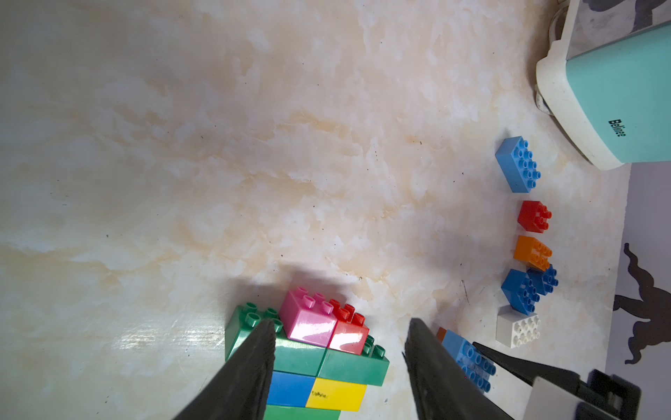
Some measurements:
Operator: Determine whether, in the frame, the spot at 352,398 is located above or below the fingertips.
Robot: Below
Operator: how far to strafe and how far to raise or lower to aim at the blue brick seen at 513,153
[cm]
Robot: Right 21.4 cm, up 0.8 cm
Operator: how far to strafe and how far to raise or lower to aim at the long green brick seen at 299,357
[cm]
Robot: Left 2.5 cm, down 6.8 cm
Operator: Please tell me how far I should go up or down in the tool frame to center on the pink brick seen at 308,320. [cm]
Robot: Down 4.9 cm
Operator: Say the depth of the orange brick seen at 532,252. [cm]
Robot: About 31.3 cm
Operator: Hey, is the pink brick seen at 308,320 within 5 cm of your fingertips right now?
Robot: No
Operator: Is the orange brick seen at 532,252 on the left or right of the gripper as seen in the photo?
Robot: Right
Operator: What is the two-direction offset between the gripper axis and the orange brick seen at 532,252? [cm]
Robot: Right 26.0 cm, down 11.0 cm
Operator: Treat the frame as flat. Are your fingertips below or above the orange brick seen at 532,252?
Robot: Below
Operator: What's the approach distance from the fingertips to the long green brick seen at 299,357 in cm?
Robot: About 3.3 cm
